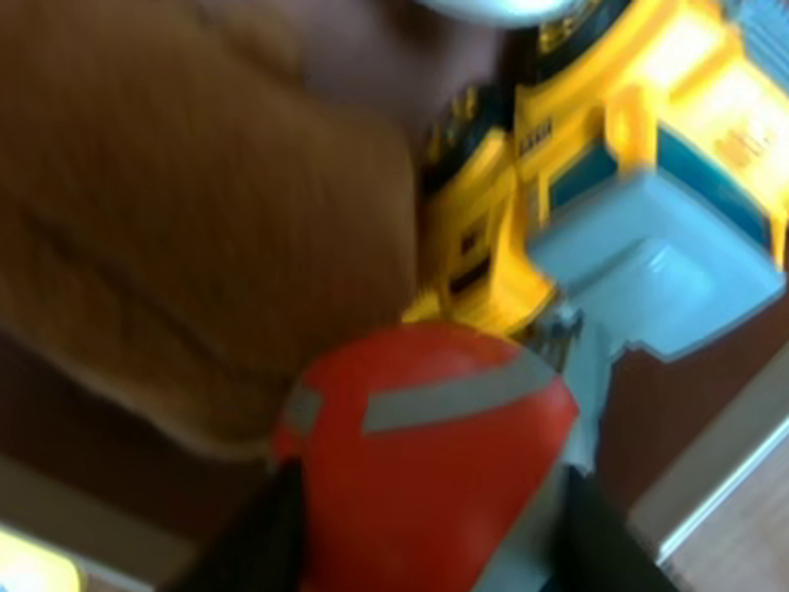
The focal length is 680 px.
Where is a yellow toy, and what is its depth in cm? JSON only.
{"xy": [628, 174], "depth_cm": 11.4}
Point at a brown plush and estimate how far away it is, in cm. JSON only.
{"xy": [149, 206], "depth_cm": 10.6}
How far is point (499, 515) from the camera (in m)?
0.076
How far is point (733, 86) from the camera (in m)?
0.117
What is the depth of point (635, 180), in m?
0.113
